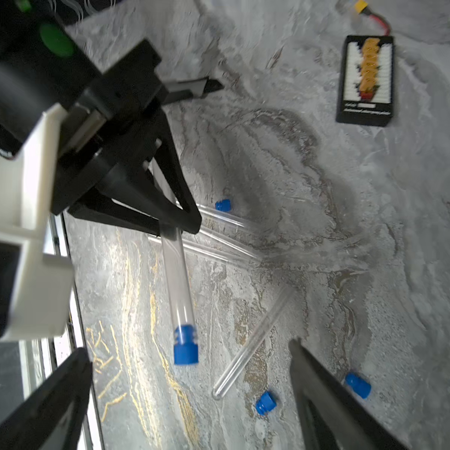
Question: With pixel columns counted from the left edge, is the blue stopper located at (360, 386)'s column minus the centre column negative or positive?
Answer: positive

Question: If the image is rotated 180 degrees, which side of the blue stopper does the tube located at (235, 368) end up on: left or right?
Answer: right

